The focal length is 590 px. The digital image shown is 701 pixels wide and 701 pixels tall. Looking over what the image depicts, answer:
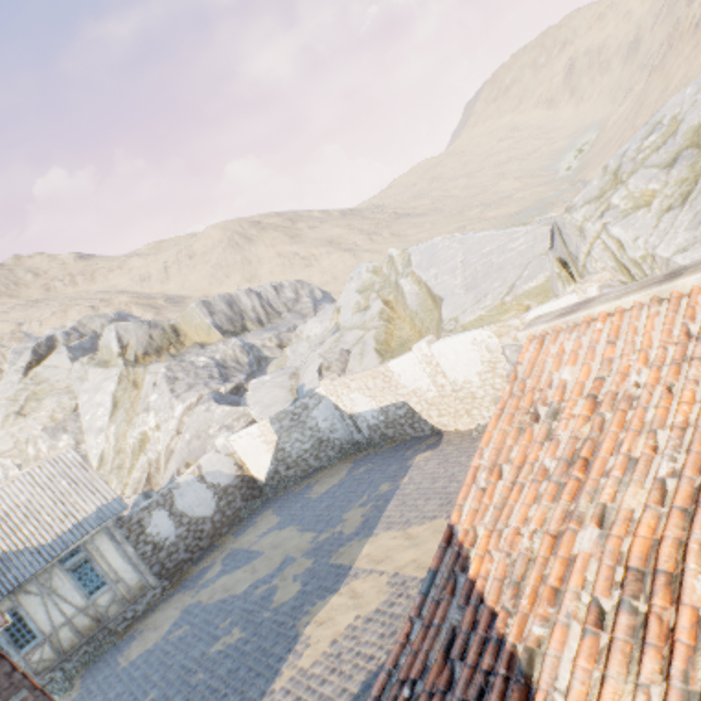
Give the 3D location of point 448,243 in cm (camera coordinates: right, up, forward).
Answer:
(439, 465, 2614)

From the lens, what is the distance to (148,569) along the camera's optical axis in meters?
21.7

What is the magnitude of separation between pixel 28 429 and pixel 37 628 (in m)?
32.4

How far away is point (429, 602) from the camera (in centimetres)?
489

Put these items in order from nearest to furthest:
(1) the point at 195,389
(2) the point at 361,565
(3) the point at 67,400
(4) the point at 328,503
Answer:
(2) the point at 361,565 < (4) the point at 328,503 < (1) the point at 195,389 < (3) the point at 67,400

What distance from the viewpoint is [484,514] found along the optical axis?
506 centimetres

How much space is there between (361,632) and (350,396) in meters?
12.3

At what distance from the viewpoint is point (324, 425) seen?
24.8m

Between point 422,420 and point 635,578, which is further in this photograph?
point 422,420

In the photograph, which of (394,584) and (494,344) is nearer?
(394,584)

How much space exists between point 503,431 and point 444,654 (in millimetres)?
2173

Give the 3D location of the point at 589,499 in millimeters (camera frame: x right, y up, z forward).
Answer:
(1791, -1119, 4233)

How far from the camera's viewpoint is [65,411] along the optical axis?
157 ft

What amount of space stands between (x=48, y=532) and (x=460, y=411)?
48.3 ft

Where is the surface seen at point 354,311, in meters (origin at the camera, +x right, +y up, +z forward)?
(0.29, 1.98, 31.89)

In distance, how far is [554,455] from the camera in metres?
4.87

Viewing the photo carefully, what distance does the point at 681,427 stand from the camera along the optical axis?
159 inches

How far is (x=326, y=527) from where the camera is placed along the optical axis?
59.7ft

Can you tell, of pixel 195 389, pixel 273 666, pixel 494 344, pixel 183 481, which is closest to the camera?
pixel 273 666

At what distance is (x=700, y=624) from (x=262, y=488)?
24.5 m

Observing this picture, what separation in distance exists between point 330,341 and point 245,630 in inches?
751

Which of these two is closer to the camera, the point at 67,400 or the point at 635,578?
the point at 635,578

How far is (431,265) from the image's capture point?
2616cm
